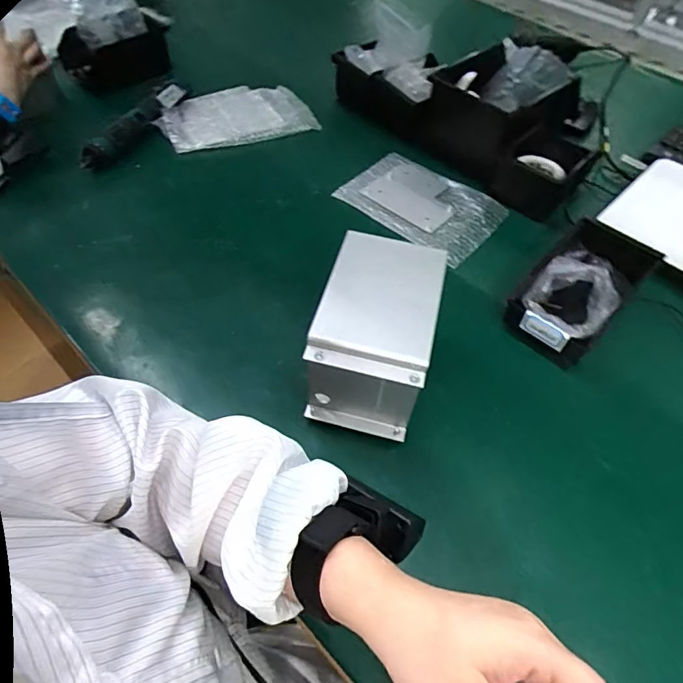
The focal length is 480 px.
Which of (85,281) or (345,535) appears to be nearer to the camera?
(345,535)

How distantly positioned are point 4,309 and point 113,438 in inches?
18.11

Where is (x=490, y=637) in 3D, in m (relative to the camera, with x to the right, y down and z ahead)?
(0.071, 0.142, 0.229)

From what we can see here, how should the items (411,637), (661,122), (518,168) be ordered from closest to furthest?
(411,637)
(518,168)
(661,122)

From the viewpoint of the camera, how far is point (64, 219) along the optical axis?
651 mm

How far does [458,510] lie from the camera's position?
453mm

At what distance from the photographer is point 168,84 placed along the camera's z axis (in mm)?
758

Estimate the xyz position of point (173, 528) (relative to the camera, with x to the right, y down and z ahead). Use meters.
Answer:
(-0.112, 0.124, 0.317)

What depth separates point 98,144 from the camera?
2.287ft

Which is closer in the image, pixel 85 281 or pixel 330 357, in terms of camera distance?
pixel 330 357

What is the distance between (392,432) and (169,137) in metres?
0.573

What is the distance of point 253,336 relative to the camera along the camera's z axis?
1.844 ft

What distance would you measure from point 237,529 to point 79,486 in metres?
0.105

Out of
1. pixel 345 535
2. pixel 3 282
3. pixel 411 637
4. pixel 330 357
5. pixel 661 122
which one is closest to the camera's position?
pixel 411 637

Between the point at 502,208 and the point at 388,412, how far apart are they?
0.417 m

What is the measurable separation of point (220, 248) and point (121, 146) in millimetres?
249

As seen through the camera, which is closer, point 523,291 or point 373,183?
point 523,291

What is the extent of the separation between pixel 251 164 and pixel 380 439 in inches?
20.03

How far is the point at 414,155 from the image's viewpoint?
77.4 cm

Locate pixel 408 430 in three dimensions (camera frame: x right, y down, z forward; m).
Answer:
(0.068, 0.090, 0.482)

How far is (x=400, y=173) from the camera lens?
2.482 feet

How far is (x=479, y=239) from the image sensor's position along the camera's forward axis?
685 mm

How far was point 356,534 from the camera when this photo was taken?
0.294m
